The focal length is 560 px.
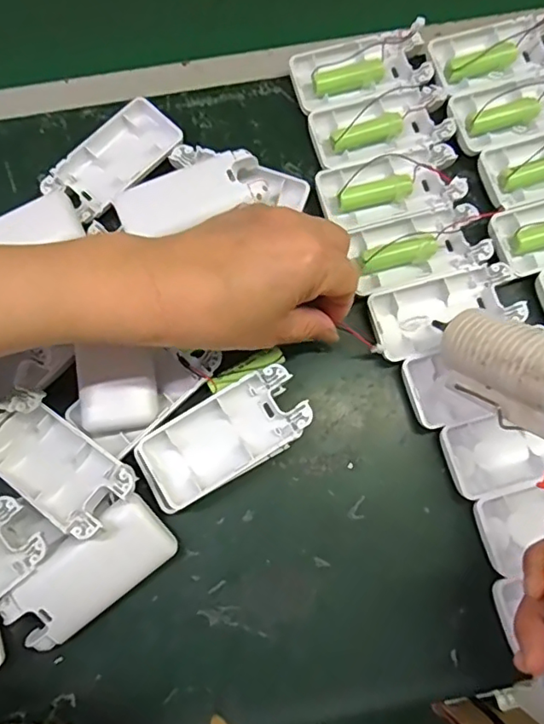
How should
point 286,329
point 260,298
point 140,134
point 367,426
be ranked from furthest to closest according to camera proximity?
point 140,134, point 367,426, point 286,329, point 260,298

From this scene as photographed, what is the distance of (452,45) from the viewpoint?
393 millimetres

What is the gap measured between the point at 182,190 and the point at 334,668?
29.8 centimetres

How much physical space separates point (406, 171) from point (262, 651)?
12.23 inches

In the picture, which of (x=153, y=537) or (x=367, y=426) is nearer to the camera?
(x=153, y=537)

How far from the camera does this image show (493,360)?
28.5 centimetres

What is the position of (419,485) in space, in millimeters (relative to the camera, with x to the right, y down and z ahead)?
(89, 75, 337)

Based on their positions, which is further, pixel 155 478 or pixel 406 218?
pixel 406 218

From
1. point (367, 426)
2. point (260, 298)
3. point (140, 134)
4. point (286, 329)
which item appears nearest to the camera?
point (260, 298)

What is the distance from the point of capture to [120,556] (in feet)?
1.021

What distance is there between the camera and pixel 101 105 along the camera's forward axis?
1.292 ft

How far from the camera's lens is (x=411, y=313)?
0.358m

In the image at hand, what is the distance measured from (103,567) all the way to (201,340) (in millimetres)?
144

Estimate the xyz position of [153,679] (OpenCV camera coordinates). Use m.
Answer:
(-0.066, 0.178, 0.312)

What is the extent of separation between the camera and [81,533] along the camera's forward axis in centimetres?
28.9

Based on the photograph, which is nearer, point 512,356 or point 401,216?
point 512,356

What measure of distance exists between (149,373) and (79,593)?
13.0 cm

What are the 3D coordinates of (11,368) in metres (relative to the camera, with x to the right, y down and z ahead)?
(-0.149, 0.004, 0.319)

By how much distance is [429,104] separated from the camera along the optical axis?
0.387 metres

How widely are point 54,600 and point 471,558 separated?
0.238 metres

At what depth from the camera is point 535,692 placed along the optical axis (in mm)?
253

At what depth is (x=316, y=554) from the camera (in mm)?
330

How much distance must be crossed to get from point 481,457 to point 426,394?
50 mm
